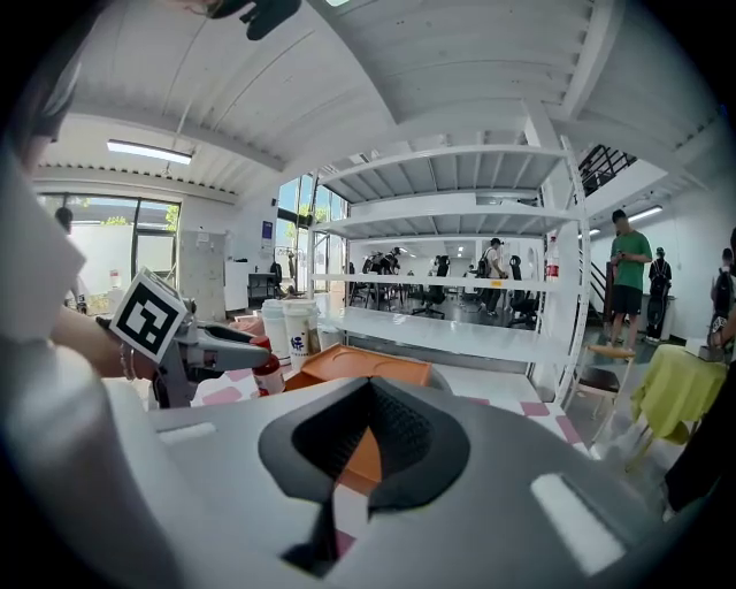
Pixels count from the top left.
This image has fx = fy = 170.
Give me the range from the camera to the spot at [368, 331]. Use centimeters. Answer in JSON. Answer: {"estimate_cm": 120.6}
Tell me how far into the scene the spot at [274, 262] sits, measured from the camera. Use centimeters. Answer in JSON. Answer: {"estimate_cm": 416.5}
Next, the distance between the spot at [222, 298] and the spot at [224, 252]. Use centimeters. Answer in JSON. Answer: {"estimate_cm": 92.9}
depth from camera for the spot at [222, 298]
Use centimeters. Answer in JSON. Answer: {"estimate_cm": 274.4}
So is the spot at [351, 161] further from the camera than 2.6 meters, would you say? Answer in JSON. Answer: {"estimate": true}
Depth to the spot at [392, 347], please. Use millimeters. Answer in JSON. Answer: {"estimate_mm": 1765}
